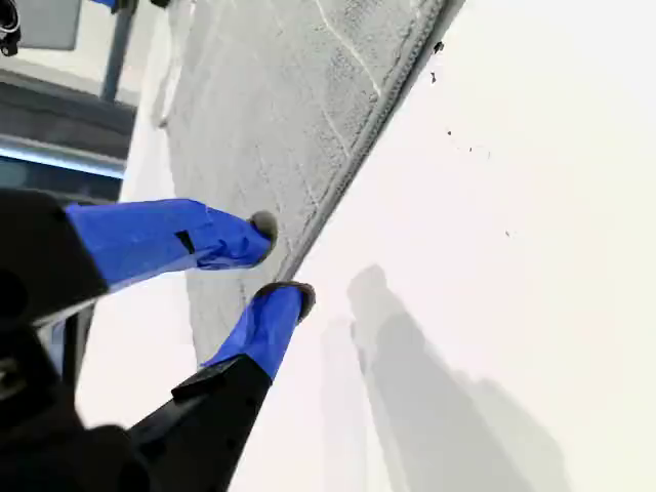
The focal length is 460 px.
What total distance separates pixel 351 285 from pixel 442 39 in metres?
0.086

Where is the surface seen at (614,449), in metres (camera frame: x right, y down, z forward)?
(0.055, 0.039, 0.090)

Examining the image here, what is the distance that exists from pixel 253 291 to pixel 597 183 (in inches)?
6.61

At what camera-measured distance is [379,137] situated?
0.536 feet

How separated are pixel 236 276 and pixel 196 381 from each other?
16.3 cm

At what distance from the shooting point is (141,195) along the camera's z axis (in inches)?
20.53

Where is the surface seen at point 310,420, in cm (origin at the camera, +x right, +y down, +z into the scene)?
(-0.9, 6.8, 18.1)

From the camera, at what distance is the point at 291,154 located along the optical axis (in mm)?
215

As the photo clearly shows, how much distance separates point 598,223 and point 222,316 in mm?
210

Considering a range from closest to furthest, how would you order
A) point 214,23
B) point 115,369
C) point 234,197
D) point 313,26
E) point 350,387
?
point 350,387
point 313,26
point 234,197
point 214,23
point 115,369

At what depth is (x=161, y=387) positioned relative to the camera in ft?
1.175

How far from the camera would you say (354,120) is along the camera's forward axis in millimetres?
174

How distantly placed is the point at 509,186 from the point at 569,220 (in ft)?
0.060

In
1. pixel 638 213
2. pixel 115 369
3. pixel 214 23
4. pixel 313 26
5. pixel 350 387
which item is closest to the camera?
pixel 638 213

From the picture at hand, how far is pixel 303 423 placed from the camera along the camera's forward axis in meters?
0.184

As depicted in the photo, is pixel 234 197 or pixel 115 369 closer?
pixel 234 197

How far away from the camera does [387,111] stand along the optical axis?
0.525ft

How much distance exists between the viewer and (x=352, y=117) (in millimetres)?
176

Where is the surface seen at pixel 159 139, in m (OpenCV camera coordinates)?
(-0.179, -0.109, 0.481)

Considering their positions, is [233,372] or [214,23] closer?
[233,372]

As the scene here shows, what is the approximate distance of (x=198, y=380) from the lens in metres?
0.094
